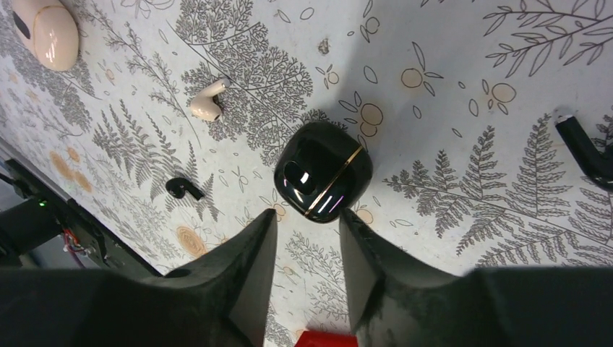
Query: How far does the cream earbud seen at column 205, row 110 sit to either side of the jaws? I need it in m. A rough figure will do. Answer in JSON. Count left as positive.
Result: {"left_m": 0.06}
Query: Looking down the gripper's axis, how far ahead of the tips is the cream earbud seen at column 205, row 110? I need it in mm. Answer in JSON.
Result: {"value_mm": 65}
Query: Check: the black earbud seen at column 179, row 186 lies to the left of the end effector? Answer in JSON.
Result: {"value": true}
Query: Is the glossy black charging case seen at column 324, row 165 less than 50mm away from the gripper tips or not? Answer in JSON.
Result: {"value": true}
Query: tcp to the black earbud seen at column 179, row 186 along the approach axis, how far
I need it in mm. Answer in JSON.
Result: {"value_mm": 69}
